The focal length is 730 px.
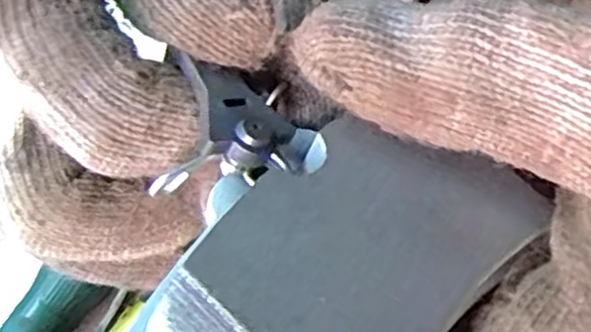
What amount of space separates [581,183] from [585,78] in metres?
0.02

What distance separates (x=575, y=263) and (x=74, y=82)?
9.0 centimetres

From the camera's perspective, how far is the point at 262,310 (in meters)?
0.11

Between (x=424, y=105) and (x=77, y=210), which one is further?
(x=77, y=210)

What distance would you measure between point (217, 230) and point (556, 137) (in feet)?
0.19

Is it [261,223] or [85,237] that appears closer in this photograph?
[261,223]

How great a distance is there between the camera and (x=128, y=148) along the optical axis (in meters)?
0.13

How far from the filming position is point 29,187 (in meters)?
0.15

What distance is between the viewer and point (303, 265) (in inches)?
4.75

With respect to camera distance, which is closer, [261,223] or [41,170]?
[261,223]

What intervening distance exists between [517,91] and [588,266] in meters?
0.03

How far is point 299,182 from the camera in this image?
12.8 cm

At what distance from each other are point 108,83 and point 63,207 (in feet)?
0.12

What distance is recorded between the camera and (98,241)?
15.8 cm

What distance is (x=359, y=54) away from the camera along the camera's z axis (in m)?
0.12

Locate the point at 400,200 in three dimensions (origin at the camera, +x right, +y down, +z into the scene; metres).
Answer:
(0.019, 0.006, 0.134)

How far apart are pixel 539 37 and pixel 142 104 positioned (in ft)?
0.23

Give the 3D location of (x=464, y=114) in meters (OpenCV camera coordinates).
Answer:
(0.028, -0.009, 0.125)

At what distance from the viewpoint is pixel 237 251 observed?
11.7 cm

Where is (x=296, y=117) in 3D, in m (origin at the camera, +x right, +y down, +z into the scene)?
(0.000, -0.010, 0.151)

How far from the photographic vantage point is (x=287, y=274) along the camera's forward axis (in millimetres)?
119
